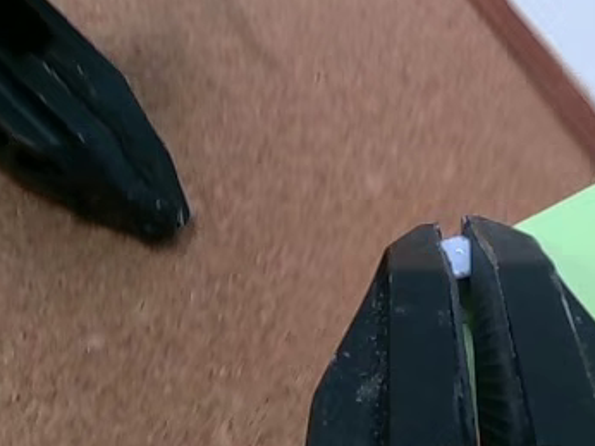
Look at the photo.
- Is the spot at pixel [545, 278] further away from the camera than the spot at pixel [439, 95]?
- no
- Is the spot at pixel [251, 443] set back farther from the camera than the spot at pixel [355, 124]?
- no
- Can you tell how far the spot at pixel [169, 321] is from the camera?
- about 16.2 centimeters
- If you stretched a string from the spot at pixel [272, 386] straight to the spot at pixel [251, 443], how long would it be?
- about 1.3 centimeters
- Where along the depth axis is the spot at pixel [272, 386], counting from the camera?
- about 15.5 centimeters
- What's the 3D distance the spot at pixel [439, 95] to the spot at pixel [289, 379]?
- about 12.1 centimeters
